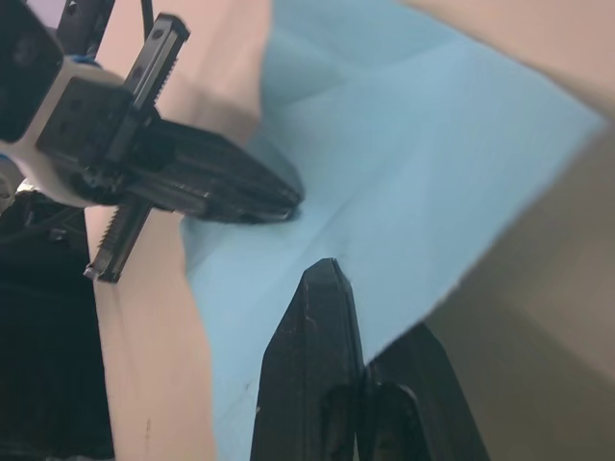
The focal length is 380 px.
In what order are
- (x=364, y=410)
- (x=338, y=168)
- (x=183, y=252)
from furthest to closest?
(x=183, y=252)
(x=338, y=168)
(x=364, y=410)

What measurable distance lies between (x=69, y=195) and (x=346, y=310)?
148mm

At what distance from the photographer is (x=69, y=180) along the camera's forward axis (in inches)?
6.20

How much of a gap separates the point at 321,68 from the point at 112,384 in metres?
0.22

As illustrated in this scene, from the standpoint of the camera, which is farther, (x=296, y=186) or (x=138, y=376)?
(x=138, y=376)

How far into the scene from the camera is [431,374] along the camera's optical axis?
0.199 ft

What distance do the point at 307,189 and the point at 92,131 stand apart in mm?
85

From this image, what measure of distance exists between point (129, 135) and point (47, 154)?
31 mm

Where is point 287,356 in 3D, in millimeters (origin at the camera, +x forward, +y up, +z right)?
(63, -22, -3)

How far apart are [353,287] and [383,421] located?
2.8cm

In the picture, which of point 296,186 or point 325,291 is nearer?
point 325,291

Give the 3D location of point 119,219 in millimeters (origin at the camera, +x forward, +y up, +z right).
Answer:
(171, 4, -86)

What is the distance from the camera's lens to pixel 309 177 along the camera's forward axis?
134 mm

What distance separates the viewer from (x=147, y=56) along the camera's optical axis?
0.514 feet

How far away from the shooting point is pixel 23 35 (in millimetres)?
127

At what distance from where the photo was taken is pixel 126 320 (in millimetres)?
231

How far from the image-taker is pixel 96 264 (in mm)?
169

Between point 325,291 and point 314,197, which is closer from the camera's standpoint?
point 325,291

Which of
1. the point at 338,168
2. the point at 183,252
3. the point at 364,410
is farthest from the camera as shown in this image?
the point at 183,252

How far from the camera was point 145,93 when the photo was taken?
0.15m

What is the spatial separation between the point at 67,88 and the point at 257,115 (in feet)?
0.25

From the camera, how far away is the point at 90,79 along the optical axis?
0.15 metres

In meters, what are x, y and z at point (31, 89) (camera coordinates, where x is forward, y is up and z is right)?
(0.136, 0.051, -0.101)
